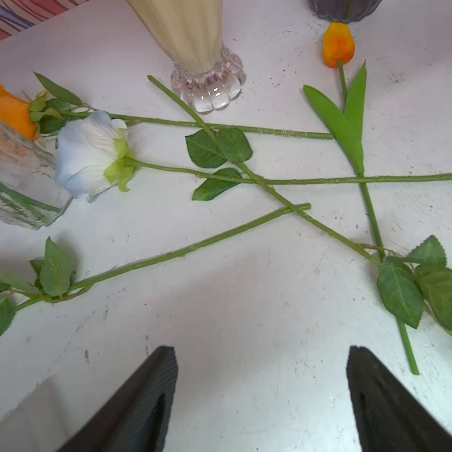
Prompt: Would the gripper have to move left or right to meet the green stem seen at x=142, y=263?
Response: From what I can see, left.

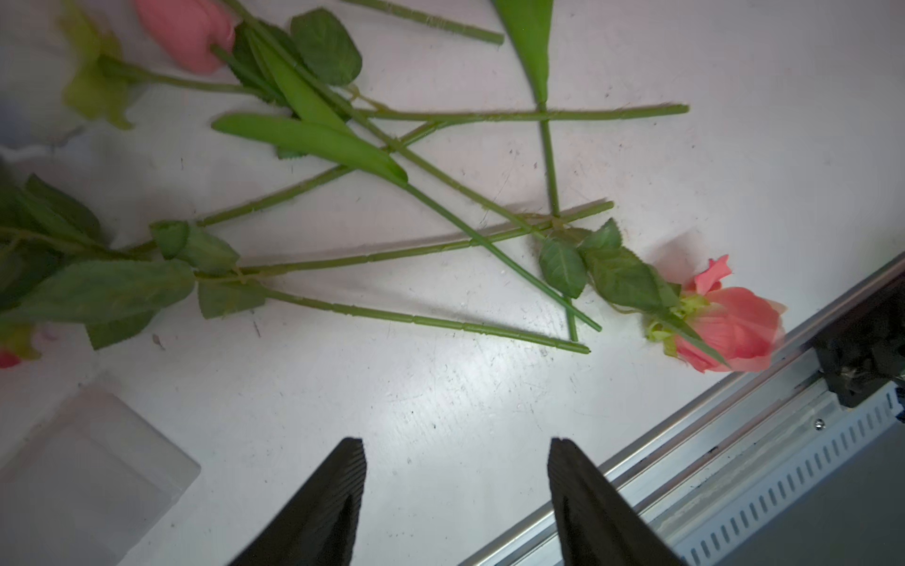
Prompt: Would the gripper have to move left or right to meet the leafy green stem seen at x=670, y=109?
Response: From what I can see, right.

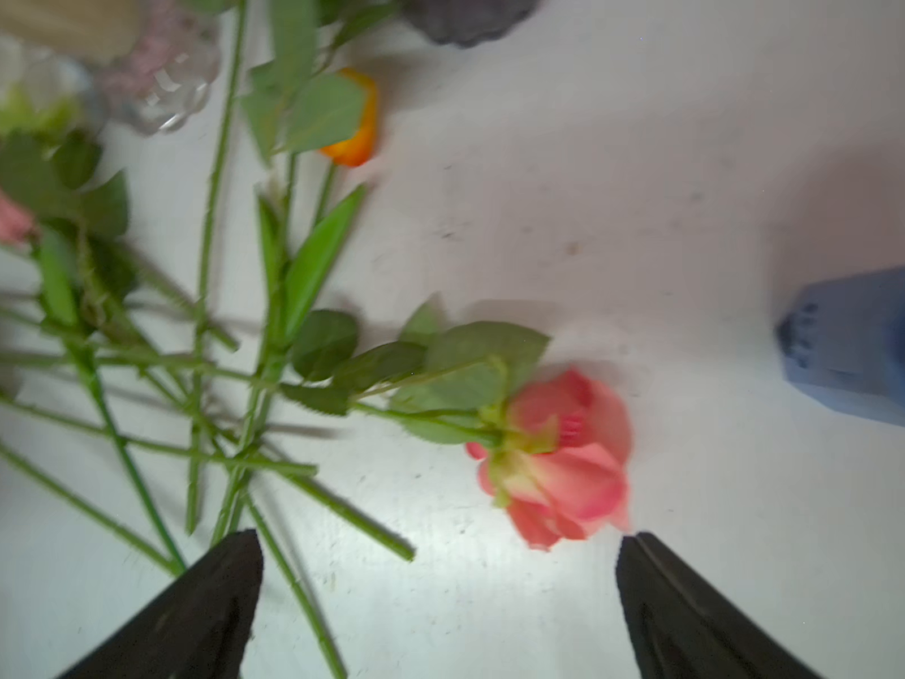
Prompt: Would the gripper have to move left or right to meet the orange tulip bud?
Response: From what I can see, left.

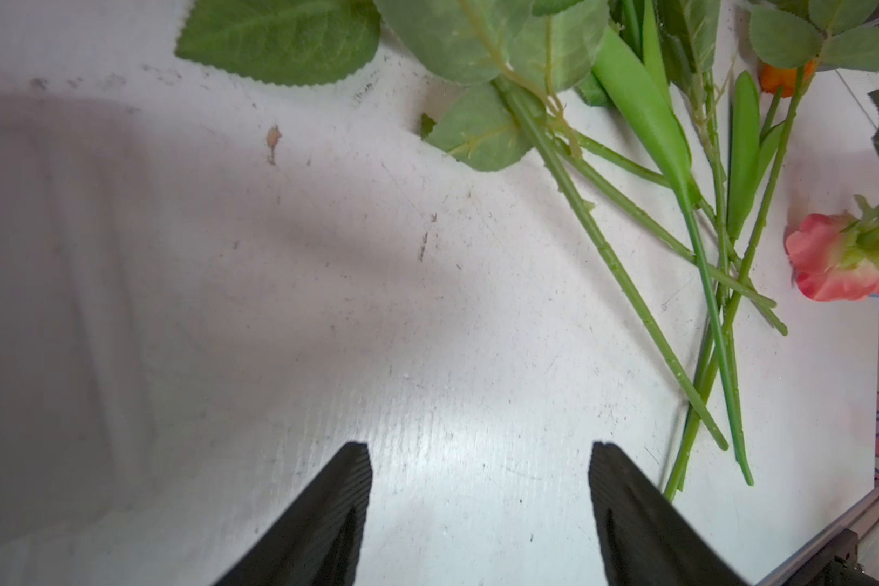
Prompt: Would the gripper have to move left or right to meet the green stem seen at x=516, y=103?
Response: From what I can see, right.

